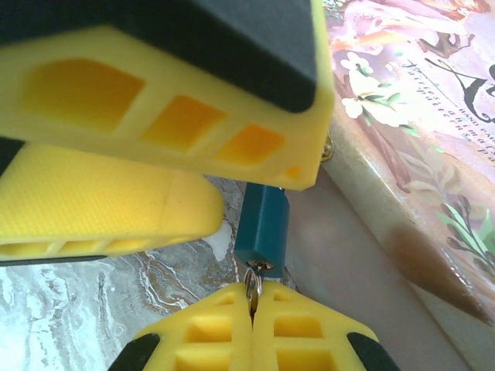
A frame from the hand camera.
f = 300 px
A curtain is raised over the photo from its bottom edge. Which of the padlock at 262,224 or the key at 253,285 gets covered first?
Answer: the key
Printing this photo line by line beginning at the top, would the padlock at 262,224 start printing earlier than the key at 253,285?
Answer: yes
